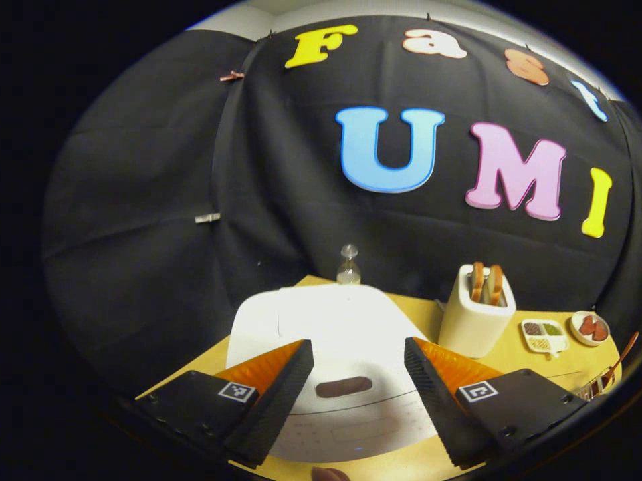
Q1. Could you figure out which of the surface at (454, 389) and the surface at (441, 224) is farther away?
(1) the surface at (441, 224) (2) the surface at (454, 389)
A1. 1

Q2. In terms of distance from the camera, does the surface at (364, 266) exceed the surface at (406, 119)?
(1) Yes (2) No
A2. 1

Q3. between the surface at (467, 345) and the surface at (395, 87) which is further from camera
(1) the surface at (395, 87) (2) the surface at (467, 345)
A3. 1

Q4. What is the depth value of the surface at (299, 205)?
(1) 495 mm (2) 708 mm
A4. 2

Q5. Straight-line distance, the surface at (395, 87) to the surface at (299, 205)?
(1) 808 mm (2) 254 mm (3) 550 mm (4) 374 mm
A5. 3

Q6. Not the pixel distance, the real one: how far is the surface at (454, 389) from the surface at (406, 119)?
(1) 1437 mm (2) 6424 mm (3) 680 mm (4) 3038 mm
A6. 3

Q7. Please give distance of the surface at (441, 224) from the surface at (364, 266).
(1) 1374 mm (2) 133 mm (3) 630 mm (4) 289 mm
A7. 4

